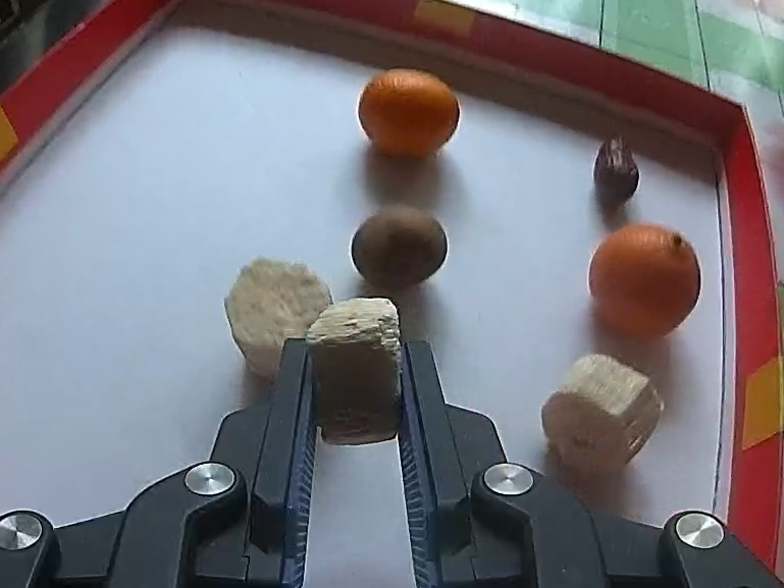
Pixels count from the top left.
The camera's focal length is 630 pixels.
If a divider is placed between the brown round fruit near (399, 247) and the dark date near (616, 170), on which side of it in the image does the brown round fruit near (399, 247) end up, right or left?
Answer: Left
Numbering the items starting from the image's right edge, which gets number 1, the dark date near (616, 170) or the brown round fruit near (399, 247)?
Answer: The dark date
